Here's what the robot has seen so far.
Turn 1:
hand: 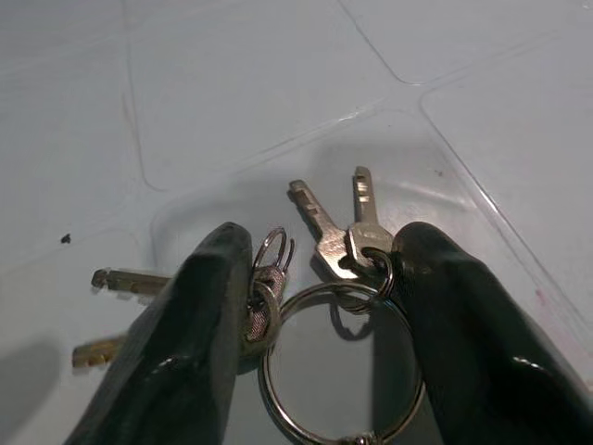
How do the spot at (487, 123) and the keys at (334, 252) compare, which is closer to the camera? the keys at (334, 252)
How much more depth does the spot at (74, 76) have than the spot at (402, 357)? 7.3cm
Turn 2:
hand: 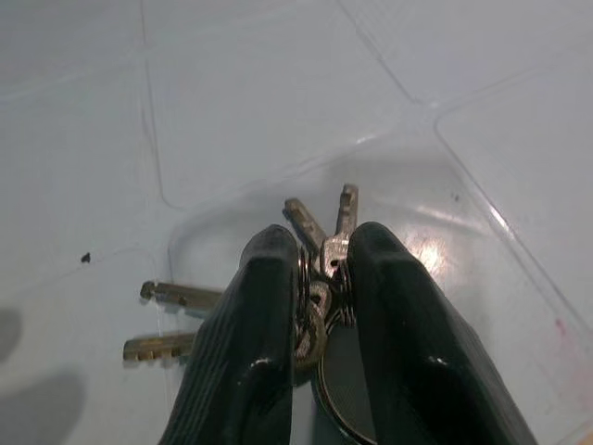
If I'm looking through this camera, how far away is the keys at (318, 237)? 12.7cm
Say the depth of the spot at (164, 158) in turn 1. 13.8cm
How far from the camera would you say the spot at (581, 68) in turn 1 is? 15.3cm
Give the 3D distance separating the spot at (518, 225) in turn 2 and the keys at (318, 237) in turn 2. 6.5cm
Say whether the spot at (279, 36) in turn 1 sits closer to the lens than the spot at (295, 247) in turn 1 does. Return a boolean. false
